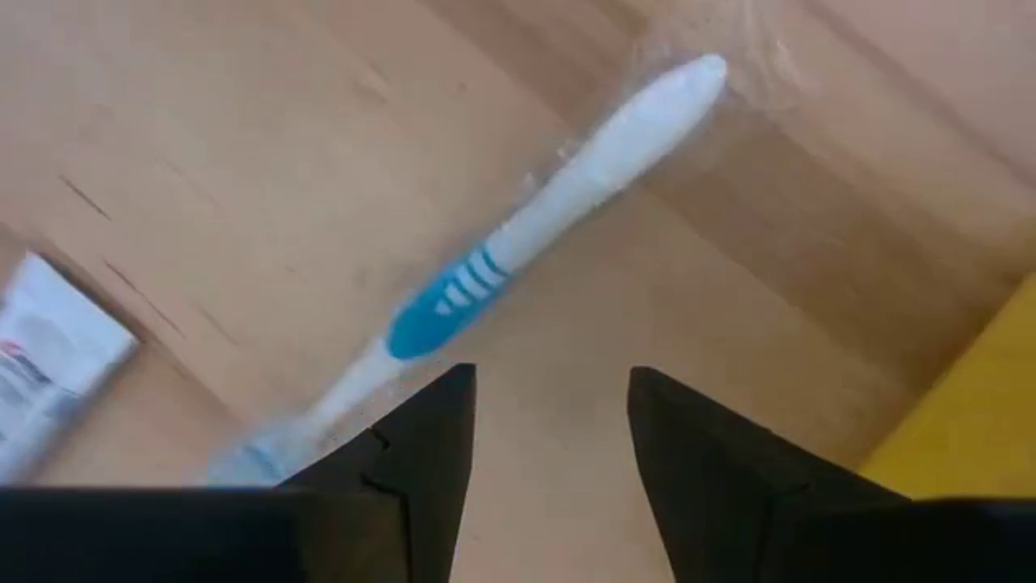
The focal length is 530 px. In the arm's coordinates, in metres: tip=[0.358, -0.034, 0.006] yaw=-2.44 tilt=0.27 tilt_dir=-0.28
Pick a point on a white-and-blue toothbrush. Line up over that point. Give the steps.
White-and-blue toothbrush: at (518, 259)
Where the gripper would land: (568, 362)
Gap right in the picture ≈ -0.011 m
Gap up in the picture ≈ 0.025 m
Picture right, in the arm's axes = (cos(yaw), sin(yaw)) = (cos(-2.44), sin(-2.44)) = (-0.764, -0.645)
Picture up, in the arm's axes = (-sin(yaw), cos(yaw)) = (0.645, -0.764)
Move = gap right · picture right + gap up · picture up = -0.011 · (-0.764, -0.645) + 0.025 · (0.645, -0.764) = (0.025, -0.012) m
New position = tip + move = (0.358, -0.034) + (0.025, -0.012) = (0.383, -0.046) m
Length of the move = √(0.025² + (-0.012)²) = 0.028 m
Lined up already (within 0.02 m)? 0.028 ≥ 0.02, so no
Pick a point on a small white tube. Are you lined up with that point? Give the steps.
Small white tube: at (49, 365)
Where the gripper would land: (568, 362)
Gap right in the picture ≈ -0.133 m
Gap up in the picture ≈ -0.004 m
Picture right, in the arm's axes = (cos(yaw), sin(yaw)) = (cos(-2.44), sin(-2.44)) = (-0.764, -0.645)
Picture up, in the arm's axes = (-sin(yaw), cos(yaw)) = (0.645, -0.764)
Move = gap right · picture right + gap up · picture up = -0.133 · (-0.764, -0.645) + (-0.004) · (0.645, -0.764) = (0.099, 0.089) m
New position = tip + move = (0.358, -0.034) + (0.099, 0.089) = (0.457, 0.055) m
Length of the move = √(0.099² + 0.089²) = 0.133 m
Lined up (within 0.02 m)? 0.133 ≥ 0.02, so no
